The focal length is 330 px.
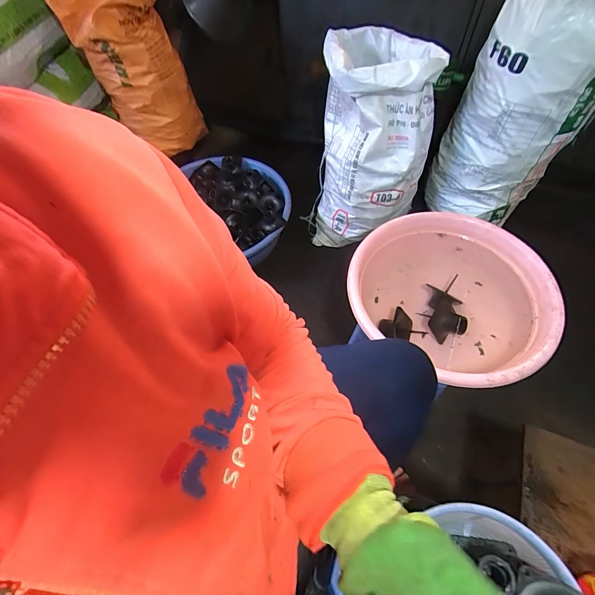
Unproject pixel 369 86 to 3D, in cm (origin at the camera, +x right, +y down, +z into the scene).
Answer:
(22.8, -66.6, 104.1)

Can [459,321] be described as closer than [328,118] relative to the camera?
Yes

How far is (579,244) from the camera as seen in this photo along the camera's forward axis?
158.8 centimetres

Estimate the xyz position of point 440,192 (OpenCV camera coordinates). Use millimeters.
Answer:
(607, -446, 1398)

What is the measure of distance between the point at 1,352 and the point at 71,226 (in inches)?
2.41

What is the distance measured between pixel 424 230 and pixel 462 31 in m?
1.441

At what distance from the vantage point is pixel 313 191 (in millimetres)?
1511

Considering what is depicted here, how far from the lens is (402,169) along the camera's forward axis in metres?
1.208

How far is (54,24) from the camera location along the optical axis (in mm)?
1419

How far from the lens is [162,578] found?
163 millimetres

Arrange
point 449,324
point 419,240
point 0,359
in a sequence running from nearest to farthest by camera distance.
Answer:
point 0,359, point 449,324, point 419,240

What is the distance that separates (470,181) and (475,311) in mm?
734

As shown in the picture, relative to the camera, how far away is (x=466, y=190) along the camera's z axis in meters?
1.312

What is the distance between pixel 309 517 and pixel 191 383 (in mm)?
150

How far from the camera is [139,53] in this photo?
4.203 feet

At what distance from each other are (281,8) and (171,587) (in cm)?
214.3

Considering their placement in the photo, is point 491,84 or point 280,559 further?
point 491,84

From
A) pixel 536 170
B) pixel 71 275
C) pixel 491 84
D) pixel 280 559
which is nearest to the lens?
pixel 71 275

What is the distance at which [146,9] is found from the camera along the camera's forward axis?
1278mm

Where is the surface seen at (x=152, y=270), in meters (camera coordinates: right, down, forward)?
(-0.074, -0.014, 0.169)

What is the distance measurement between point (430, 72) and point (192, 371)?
123.0 cm

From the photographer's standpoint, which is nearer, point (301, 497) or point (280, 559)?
point (301, 497)

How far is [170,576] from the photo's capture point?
16.6 cm
